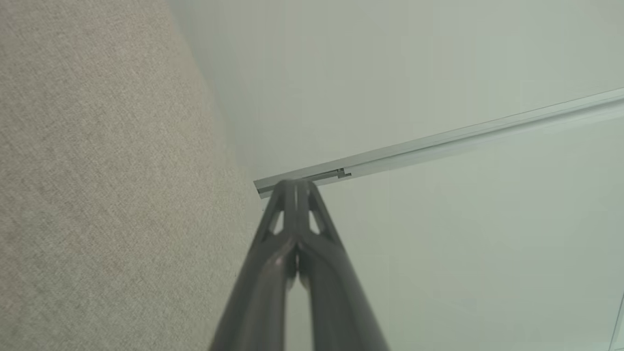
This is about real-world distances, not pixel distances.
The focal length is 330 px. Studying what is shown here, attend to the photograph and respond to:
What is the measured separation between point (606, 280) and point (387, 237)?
777mm

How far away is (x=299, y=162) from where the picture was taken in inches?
33.60

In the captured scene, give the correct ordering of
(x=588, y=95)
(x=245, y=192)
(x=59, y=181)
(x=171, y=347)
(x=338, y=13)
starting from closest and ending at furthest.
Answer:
1. (x=59, y=181)
2. (x=171, y=347)
3. (x=245, y=192)
4. (x=338, y=13)
5. (x=588, y=95)

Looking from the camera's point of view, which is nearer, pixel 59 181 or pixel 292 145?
pixel 59 181

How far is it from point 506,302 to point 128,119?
4.223 feet

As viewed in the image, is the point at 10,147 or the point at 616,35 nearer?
the point at 10,147

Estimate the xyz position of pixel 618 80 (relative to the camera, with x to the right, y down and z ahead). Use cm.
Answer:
(71.5, -22.0, 75.2)

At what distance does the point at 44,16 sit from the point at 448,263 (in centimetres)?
109.9

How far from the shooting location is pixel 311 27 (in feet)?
2.247

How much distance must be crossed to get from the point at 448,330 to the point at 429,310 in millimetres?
139

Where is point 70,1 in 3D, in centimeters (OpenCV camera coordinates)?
(-16.9, -12.3, 21.8)

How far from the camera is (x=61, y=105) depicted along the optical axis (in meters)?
0.190

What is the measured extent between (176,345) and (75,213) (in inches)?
4.80

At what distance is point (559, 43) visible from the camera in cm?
70.9

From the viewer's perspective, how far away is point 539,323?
1.193 metres

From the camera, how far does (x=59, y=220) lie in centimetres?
17.1

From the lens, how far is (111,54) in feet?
0.813

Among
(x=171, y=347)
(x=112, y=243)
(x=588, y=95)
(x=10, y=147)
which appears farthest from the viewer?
(x=588, y=95)

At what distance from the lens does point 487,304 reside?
1137mm

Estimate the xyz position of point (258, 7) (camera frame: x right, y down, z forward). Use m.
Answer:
(-0.108, -0.343, 0.660)

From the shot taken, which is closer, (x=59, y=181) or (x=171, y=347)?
(x=59, y=181)

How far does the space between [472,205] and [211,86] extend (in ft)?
2.493

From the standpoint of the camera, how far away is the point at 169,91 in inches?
12.76
